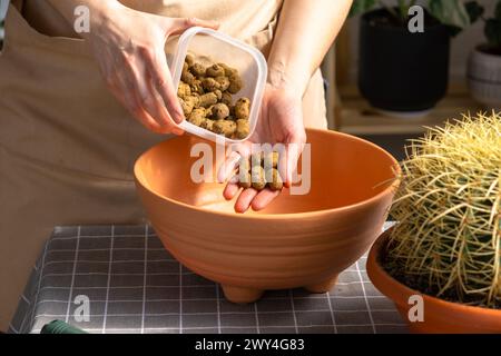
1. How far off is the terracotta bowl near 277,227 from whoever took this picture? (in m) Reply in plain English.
From the lens, the terracotta bowl near 277,227 is about 1.57 m away.
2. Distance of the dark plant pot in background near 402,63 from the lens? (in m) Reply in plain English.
The camera sees the dark plant pot in background near 402,63 at a depth of 3.54 m.
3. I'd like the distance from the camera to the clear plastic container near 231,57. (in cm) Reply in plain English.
The clear plastic container near 231,57 is at a depth of 189 cm.
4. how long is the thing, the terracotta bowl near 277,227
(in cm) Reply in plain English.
The span of the terracotta bowl near 277,227 along its longest direction is 26 cm.
